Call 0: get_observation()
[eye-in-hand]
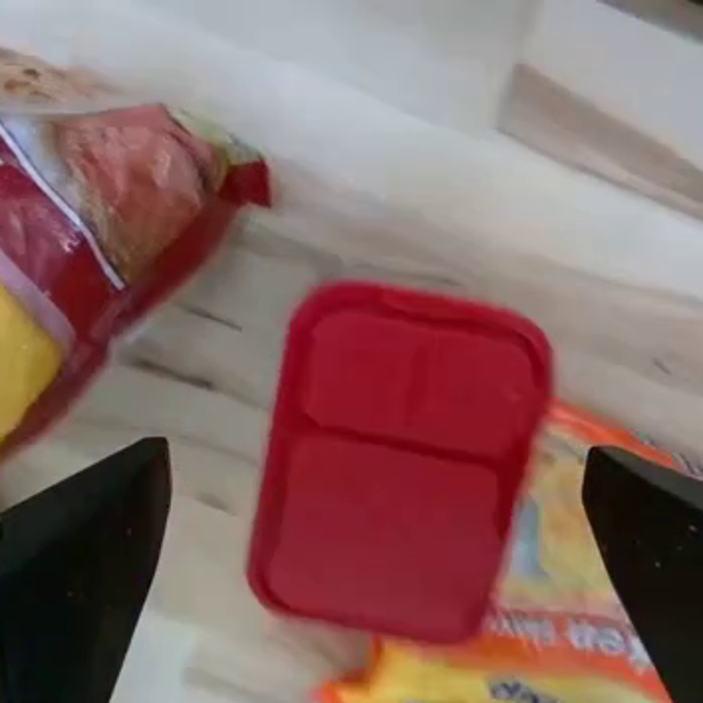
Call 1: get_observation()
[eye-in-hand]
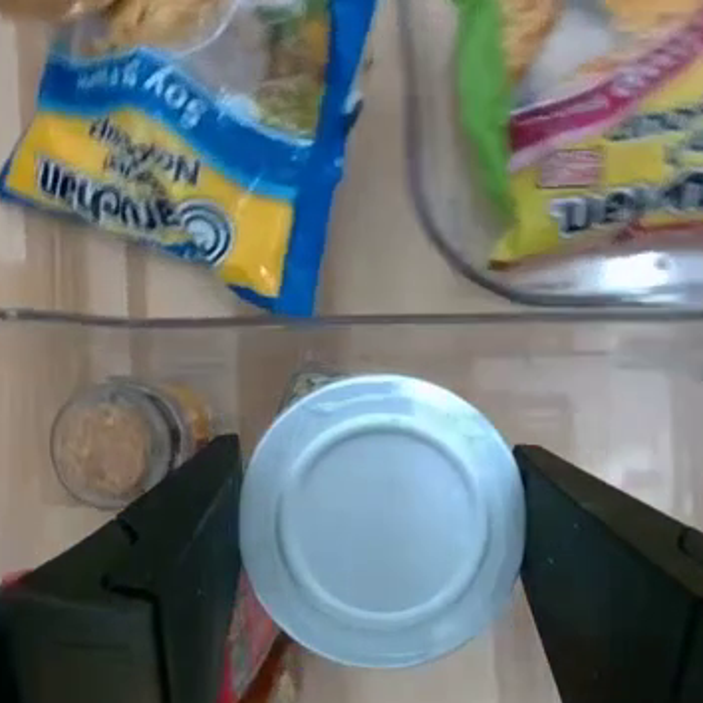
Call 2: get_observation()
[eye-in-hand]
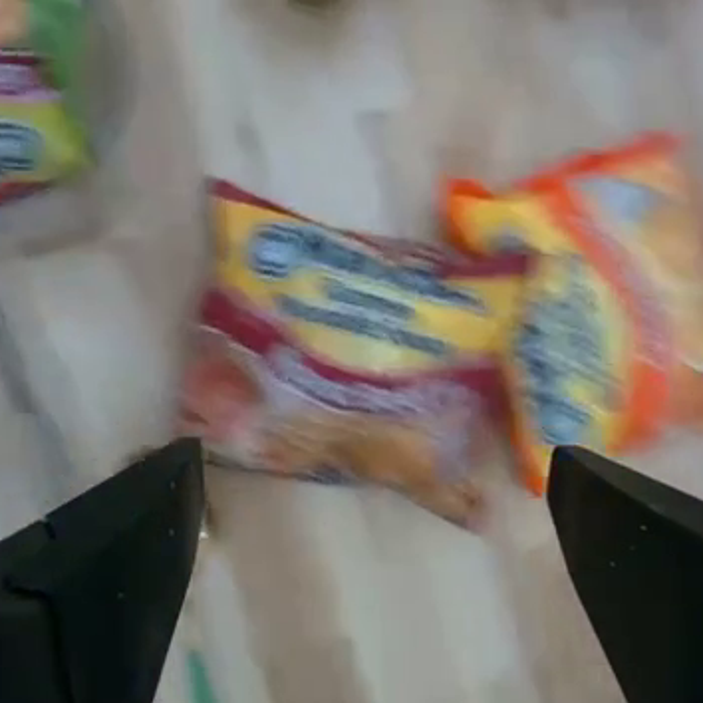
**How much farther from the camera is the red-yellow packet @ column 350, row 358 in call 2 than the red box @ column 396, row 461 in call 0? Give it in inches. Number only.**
4.8

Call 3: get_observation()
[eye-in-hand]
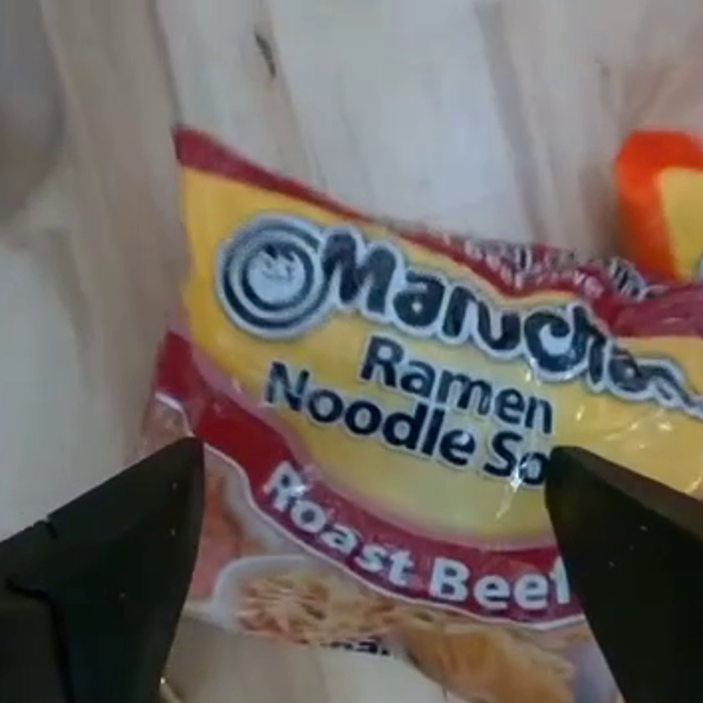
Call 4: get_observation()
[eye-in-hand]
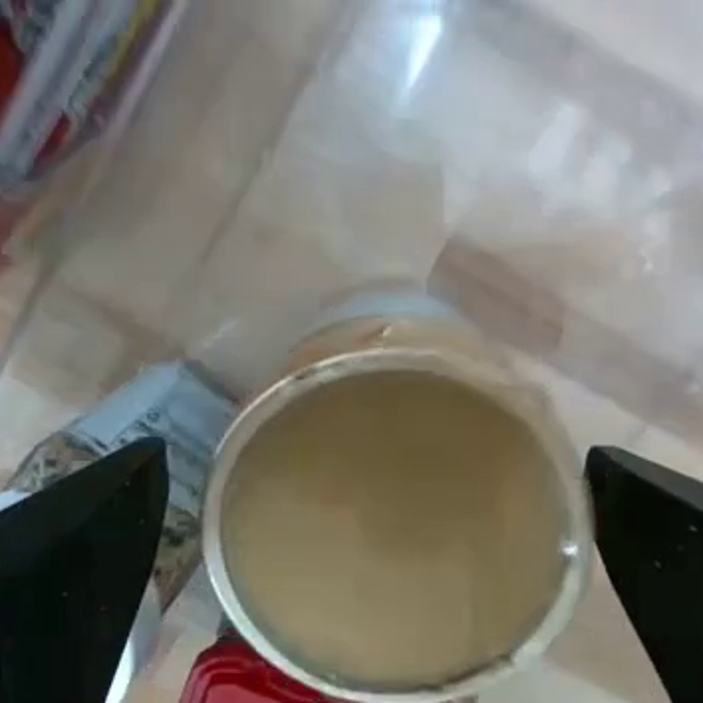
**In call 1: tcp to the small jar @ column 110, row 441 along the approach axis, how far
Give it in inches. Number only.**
3.0

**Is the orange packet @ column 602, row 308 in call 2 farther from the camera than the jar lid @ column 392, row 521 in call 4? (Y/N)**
Y.

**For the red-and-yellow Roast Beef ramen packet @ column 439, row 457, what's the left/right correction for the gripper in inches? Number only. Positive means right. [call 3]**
+0.4

